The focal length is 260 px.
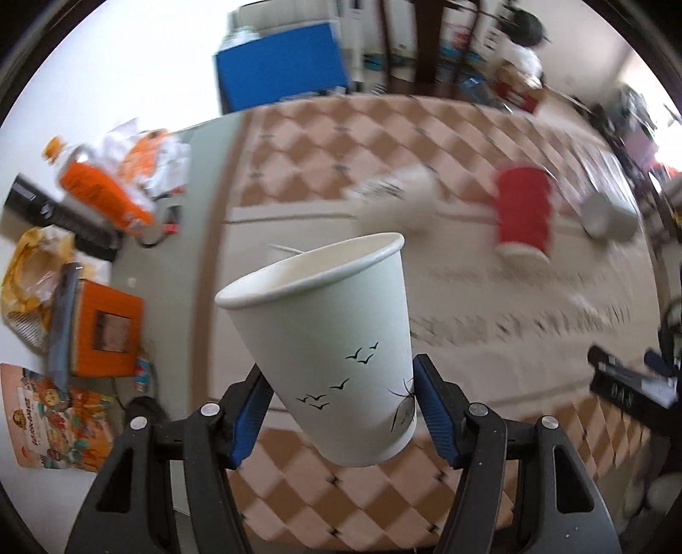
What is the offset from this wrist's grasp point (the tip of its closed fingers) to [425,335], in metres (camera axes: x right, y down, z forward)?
(0.091, 0.017, 0.145)

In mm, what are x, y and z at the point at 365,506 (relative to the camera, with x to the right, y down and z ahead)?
(26, 256, 228)

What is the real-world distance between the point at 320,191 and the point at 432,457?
1.168 ft

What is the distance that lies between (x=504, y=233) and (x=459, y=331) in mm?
124

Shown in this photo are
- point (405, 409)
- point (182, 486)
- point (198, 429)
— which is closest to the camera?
point (198, 429)

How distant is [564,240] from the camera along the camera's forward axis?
0.29 meters

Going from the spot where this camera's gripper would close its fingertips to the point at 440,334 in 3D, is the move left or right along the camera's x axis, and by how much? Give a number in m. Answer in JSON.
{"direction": "right", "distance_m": 0.108}

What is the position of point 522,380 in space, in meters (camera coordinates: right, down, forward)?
(0.219, 0.112, 0.250)

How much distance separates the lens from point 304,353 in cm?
7.2

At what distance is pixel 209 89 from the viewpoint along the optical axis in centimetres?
60.7

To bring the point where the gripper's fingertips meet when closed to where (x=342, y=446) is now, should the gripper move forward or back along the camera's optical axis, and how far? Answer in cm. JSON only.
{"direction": "back", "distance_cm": 4.2}

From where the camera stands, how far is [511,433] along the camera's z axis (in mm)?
61

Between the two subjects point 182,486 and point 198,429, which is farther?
point 182,486

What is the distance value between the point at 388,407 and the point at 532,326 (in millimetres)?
286

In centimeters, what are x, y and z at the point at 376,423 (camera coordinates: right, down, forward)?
(1.2, 4.9, 8.5)

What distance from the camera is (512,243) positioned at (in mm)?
240

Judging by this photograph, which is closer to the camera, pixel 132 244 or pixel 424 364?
pixel 424 364

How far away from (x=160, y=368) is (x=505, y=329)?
453mm

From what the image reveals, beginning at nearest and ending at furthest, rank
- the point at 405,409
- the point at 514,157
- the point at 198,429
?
1. the point at 198,429
2. the point at 405,409
3. the point at 514,157

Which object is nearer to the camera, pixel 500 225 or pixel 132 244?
pixel 500 225

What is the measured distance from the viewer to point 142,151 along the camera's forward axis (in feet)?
1.08

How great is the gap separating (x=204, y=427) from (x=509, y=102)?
2342mm

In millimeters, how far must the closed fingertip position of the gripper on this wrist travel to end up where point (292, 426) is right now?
185

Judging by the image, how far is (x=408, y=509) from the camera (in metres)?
0.22

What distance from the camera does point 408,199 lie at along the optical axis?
0.25 m

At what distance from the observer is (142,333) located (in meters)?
0.30
